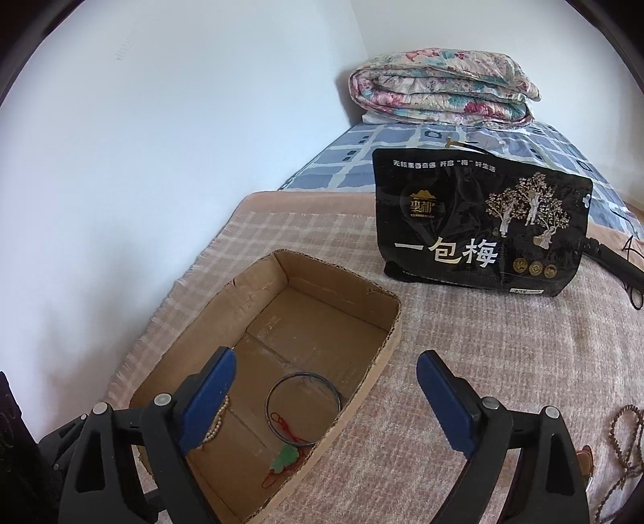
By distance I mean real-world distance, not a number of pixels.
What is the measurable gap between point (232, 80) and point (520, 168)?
1.792 feet

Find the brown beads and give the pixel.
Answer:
(621, 439)

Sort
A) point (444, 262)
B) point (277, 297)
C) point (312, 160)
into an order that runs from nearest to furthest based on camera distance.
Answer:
1. point (444, 262)
2. point (277, 297)
3. point (312, 160)

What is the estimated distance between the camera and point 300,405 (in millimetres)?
204

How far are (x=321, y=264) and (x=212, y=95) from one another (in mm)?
431

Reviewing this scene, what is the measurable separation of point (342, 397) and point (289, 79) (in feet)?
2.455

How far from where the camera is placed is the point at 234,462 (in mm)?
174

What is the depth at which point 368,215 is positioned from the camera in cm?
37.4

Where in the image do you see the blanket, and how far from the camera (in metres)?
(462, 362), 0.193 metres

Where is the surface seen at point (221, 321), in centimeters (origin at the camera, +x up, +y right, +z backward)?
(-4.5, -11.0, -24.8)

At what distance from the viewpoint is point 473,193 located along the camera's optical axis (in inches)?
7.23

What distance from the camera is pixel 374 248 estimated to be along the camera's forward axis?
32.3 centimetres

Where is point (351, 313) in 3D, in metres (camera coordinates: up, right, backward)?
(-0.035, 0.028, -0.254)

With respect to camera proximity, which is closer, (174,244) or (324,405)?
(324,405)

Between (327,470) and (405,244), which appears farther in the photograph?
(405,244)

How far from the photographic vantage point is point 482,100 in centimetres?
57.5

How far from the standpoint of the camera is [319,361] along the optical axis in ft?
0.757

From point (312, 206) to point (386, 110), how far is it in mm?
650

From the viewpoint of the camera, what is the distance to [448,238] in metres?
0.216
